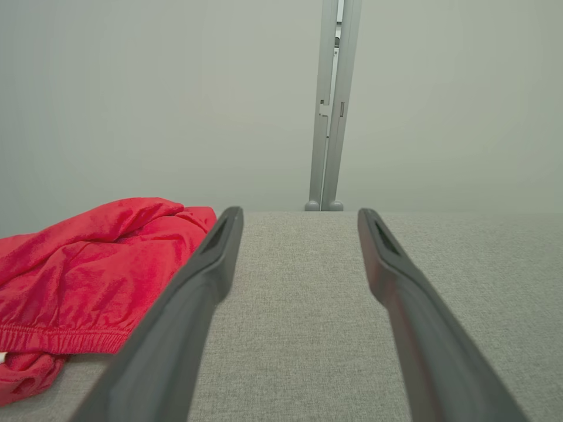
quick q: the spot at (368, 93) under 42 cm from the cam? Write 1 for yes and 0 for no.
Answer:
0
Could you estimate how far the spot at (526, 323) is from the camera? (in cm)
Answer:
Close to 26.2 cm.
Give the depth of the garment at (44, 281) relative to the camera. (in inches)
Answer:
Somewhere near 8.9 in.
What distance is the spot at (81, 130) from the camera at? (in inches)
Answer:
It's 26.6 in away.
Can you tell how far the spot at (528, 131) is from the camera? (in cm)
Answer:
About 70.2 cm.
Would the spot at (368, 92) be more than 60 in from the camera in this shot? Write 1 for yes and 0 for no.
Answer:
0
